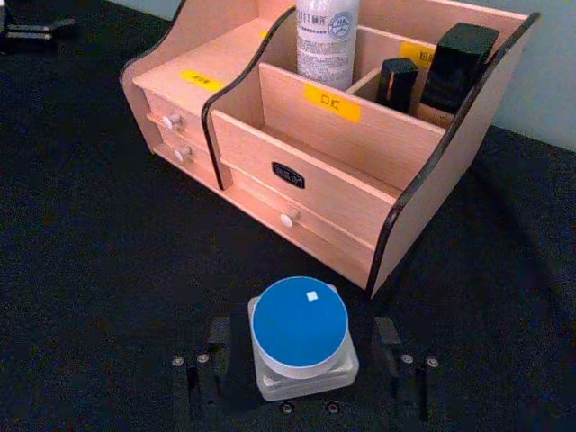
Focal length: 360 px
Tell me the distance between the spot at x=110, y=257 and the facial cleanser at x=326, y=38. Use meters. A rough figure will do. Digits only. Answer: 0.24
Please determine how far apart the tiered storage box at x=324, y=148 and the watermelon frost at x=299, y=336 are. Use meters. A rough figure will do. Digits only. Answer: 0.16
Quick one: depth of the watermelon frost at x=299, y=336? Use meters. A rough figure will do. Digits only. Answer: 0.19
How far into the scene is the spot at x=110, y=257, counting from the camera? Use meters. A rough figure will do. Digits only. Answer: 0.30
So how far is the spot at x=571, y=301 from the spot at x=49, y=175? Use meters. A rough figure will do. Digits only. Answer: 0.48
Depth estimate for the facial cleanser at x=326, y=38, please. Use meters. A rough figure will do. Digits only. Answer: 0.25
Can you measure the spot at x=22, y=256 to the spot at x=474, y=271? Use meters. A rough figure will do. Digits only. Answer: 0.38
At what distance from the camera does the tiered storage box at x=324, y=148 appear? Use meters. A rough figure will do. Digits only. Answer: 0.30
